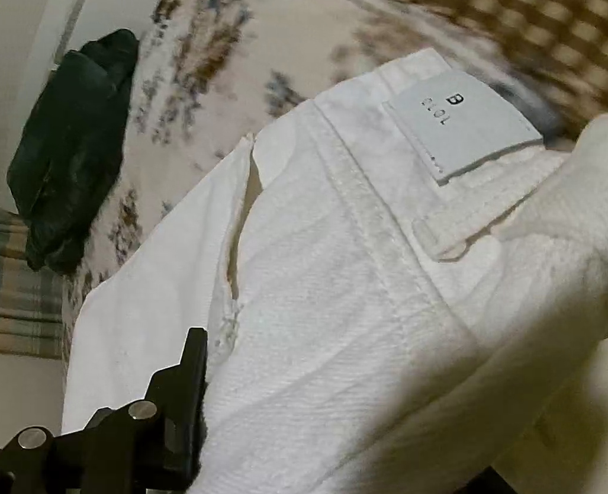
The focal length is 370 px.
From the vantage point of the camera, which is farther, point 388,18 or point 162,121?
point 162,121

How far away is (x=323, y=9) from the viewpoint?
456 mm

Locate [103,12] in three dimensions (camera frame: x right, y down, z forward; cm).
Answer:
(-86.9, -110.4, 123.7)

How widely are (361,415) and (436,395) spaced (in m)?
0.02

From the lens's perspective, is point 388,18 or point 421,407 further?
point 388,18

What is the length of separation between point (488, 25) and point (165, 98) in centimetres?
84.2

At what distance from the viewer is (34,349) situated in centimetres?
147.1

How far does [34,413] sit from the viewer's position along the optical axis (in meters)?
1.26

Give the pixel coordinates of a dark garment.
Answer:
[79,141]

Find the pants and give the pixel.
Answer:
[357, 295]

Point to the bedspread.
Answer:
(239,40)

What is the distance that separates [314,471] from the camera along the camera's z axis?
0.222ft

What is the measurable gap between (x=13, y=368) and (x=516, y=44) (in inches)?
87.05

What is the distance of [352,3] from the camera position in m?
0.41

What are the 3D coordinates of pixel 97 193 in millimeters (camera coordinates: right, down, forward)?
(-775, -205, 1210)

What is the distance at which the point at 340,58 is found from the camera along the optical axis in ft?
1.38

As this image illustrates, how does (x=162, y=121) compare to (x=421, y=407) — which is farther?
(x=162, y=121)

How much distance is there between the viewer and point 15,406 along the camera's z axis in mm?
1232

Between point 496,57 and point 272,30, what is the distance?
0.40 m

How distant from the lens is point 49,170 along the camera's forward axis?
117.2 cm
